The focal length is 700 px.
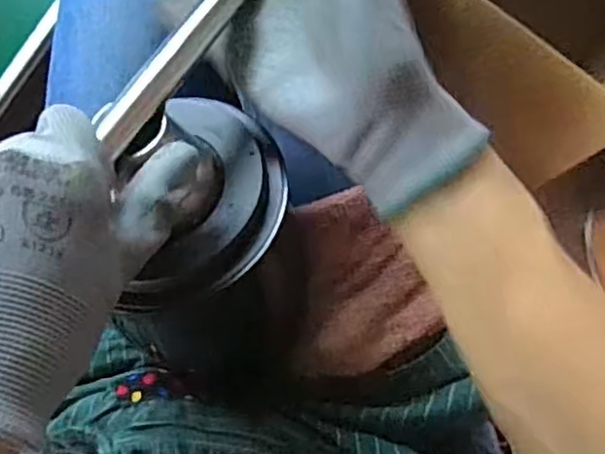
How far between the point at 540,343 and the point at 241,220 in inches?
5.63

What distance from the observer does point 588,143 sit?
58.5 cm

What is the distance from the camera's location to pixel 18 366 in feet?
0.75

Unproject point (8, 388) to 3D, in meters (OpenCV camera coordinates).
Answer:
(-0.099, 0.054, 0.226)

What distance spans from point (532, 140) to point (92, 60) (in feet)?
1.20

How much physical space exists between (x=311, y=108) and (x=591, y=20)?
32.12 inches

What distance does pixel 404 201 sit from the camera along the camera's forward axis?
323 millimetres

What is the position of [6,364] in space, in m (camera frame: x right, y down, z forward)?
(-0.100, 0.046, 0.227)

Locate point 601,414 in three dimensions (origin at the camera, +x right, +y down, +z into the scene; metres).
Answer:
(0.123, 0.078, 0.309)

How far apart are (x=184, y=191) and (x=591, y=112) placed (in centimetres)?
39.6

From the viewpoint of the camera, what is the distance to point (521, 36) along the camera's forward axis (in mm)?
560

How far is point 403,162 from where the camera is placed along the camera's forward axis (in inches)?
12.42

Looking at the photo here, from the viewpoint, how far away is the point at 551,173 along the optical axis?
1.995 ft

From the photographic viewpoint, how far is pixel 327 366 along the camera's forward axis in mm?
434

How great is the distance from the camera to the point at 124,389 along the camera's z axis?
0.43 m

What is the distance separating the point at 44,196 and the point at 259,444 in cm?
24.8

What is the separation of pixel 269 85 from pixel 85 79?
15.4cm

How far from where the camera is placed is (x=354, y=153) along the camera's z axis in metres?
0.32
